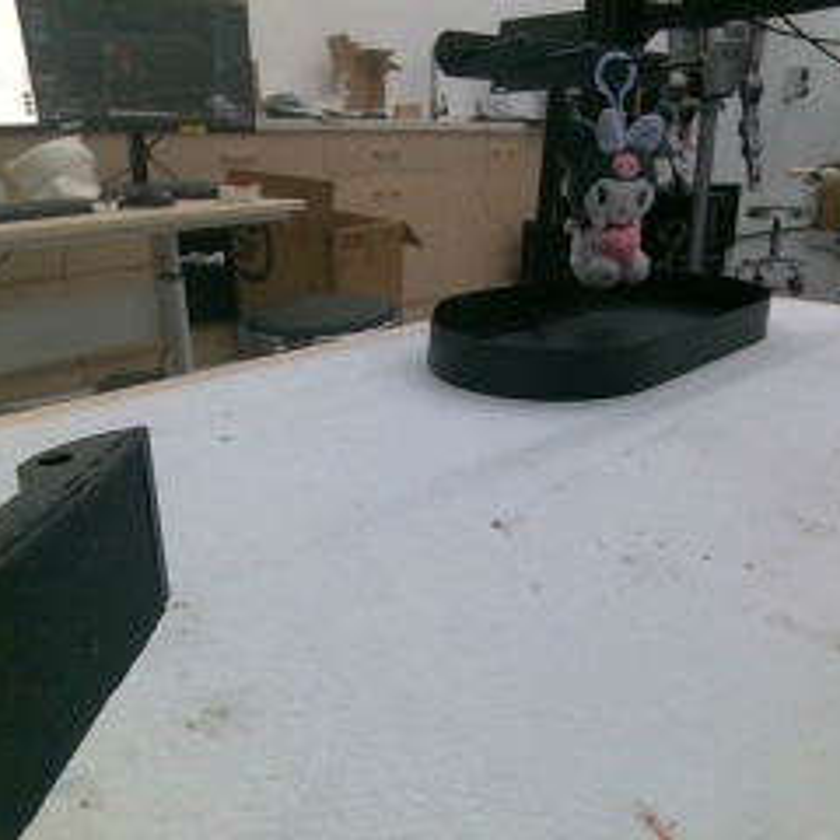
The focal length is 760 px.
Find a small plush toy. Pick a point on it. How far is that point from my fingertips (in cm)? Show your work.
Where the fingertips would meet: pixel (513, 469), depth: about 11.4 cm
Small plush toy: pixel (610, 148), depth: about 51.1 cm
Ahead = object depth - fingertip depth = 51.1 - 11.4 = 39.7 cm
Right of the fingertips: about 9.9 cm
Down from the fingertips: about -19.0 cm
Distance = sqrt(ahead^2 + right^2 + down^2) = sqrt(39.7^2 + 9.9^2 + (-19.0)^2) = 45.1 cm
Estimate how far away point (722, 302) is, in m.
0.61
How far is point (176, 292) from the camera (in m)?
2.06
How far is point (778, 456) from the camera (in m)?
0.34
